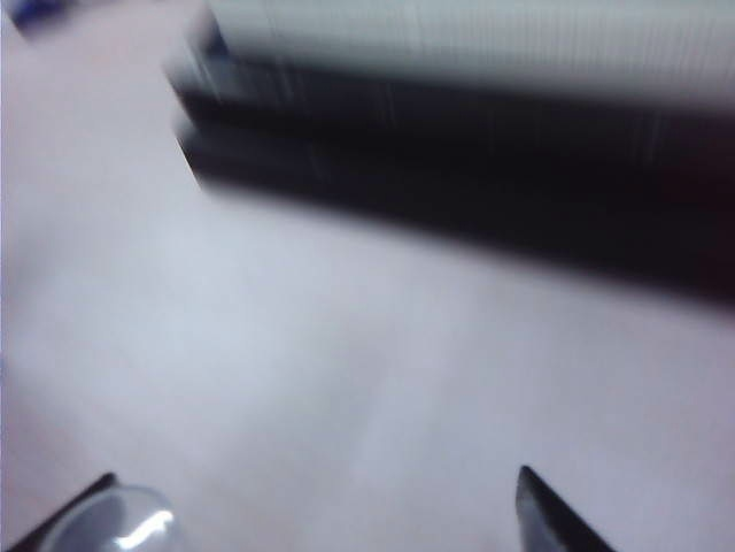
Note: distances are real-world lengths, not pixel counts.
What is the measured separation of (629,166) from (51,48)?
404mm

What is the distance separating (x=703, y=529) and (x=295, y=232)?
0.561ft

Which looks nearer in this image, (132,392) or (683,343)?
(683,343)

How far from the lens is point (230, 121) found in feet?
0.716

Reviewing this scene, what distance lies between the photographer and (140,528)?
0.550 feet

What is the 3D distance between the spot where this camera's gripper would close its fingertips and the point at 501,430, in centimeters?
8.1

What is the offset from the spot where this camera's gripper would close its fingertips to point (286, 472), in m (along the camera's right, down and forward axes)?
(-0.019, 0.026, 0.072)

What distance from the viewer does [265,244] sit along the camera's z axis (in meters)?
0.224

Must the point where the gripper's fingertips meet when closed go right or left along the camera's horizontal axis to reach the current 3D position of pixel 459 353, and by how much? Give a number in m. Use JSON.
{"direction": "right", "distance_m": 0.038}

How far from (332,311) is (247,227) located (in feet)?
0.210

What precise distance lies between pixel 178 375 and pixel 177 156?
0.128 meters

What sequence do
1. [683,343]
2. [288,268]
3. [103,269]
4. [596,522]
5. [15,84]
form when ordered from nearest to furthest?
[596,522]
[683,343]
[288,268]
[103,269]
[15,84]

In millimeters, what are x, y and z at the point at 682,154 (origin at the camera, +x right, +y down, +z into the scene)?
(85, -33, 144)

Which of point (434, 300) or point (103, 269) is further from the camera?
point (103, 269)

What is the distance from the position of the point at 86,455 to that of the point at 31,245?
125 millimetres

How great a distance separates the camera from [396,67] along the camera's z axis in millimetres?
186

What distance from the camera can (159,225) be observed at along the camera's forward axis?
0.807 ft

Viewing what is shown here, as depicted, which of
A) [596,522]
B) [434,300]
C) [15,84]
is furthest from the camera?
[15,84]

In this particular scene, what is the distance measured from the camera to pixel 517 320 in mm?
179

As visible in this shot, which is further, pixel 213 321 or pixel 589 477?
pixel 213 321

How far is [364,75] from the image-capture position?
0.191 m

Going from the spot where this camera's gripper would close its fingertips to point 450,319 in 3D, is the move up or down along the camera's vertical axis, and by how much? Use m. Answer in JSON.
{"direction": "up", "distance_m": 0.021}

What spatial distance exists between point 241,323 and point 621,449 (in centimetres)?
13.7

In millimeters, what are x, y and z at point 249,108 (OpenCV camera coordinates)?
(-49, -65, 207)

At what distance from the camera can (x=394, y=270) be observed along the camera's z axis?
0.202 m

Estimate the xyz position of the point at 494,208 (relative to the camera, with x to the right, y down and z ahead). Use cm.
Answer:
(4.1, -2.2, 17.7)

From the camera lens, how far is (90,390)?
7.95 inches
